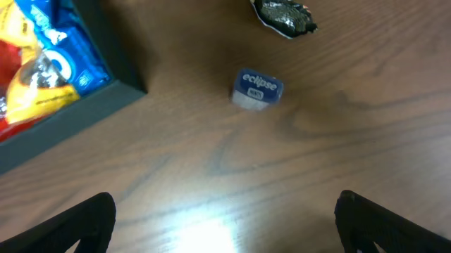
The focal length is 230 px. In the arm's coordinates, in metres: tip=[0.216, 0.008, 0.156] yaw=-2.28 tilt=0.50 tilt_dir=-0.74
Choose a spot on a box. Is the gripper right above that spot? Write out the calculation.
Box: at (79, 116)
Spot straight below the gripper: (221, 165)
Error right in the image ≈ -0.134 m
Error up in the image ≈ 0.051 m
Image right, in the arm's axes = (cos(yaw), sin(yaw)) = (cos(-2.28), sin(-2.28)) = (-0.651, -0.759)
Image up, in the arm's axes = (-sin(yaw), cos(yaw)) = (0.759, -0.651)
Move = error right * image right + error up * image up = -0.134 * (-0.651, -0.759) + 0.051 * (0.759, -0.651) = (0.126, 0.069) m
New position = tip + move = (0.216, 0.008) + (0.126, 0.069) = (0.342, 0.077) m
Length of the move = sqrt(0.126^2 + 0.069^2) = 0.144 m
Lined up (within 0.02 m)? 0.144 >= 0.02, so no
